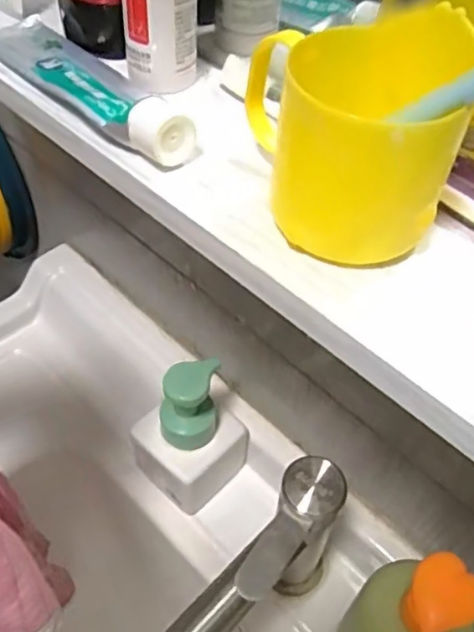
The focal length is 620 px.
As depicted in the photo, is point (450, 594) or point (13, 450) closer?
point (450, 594)

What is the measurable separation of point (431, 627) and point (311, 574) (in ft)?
0.640

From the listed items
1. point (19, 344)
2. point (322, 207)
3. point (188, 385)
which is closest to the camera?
point (322, 207)

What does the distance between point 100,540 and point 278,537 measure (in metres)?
0.283

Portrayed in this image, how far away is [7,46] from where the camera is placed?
366 mm

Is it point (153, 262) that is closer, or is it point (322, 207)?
point (322, 207)

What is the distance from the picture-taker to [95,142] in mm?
309

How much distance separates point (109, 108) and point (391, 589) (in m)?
0.331

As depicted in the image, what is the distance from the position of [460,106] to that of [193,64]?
175 millimetres

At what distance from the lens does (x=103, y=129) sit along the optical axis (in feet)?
0.981

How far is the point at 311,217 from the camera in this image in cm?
24.3

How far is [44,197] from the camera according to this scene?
70.0 cm

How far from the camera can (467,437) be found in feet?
0.715

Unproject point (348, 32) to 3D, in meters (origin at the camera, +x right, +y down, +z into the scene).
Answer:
(0.044, -0.112, 0.251)

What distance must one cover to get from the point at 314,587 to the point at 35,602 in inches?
10.74

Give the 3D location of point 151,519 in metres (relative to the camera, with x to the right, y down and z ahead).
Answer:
(-0.081, 0.192, 0.581)

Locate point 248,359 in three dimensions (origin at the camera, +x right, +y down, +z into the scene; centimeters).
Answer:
(1.0, 3.9, 55.8)

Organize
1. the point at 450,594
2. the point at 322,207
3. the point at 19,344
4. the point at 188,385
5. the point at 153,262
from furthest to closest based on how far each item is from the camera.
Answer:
the point at 19,344 → the point at 153,262 → the point at 188,385 → the point at 450,594 → the point at 322,207

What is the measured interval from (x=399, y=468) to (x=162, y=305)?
0.886 feet

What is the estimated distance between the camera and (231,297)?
19.95 inches

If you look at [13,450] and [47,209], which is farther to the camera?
[47,209]

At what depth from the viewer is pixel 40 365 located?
655mm

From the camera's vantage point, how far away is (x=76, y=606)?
0.601 meters
